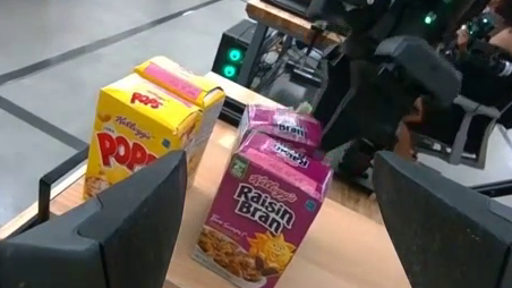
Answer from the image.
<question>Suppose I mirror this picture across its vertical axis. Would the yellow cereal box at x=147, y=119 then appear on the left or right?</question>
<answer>right</answer>
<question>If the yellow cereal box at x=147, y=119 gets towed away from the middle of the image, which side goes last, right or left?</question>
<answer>right</answer>
